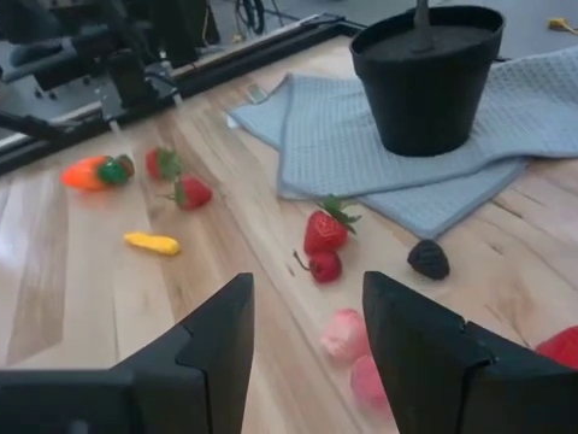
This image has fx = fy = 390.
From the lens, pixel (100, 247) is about 15 inches away.
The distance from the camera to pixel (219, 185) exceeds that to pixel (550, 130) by 3 inches.
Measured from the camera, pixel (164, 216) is 15 inches away.
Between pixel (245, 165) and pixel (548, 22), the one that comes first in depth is pixel (245, 165).
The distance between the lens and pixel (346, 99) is 19 inches.
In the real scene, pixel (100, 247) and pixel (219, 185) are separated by 5 inches, point to point.
